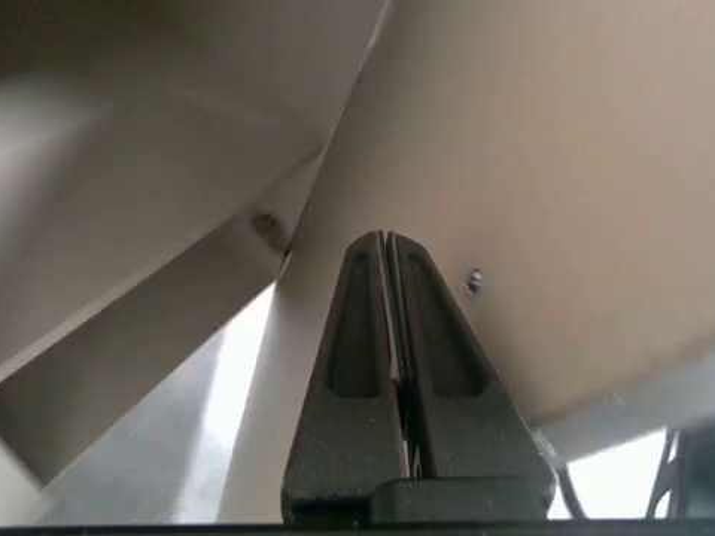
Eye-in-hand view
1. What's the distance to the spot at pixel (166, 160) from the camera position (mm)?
435
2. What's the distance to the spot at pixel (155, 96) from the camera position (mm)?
467
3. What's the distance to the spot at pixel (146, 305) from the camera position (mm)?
630
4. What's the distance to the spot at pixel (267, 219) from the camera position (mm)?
626
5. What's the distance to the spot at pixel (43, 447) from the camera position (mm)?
509
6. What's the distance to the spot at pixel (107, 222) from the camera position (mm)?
383
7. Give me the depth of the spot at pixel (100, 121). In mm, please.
430
